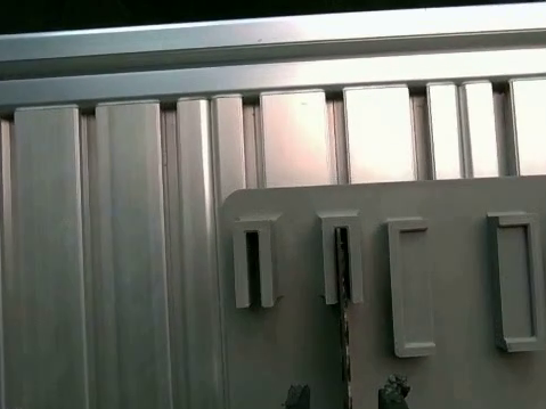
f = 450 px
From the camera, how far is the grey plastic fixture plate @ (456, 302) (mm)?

198 millimetres

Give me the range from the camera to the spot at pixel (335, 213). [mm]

199 millimetres

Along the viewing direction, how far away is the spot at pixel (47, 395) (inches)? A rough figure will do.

9 inches

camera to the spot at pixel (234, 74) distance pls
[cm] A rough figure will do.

22 centimetres

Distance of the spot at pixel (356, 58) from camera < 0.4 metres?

yes

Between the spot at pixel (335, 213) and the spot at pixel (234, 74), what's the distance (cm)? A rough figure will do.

8 centimetres

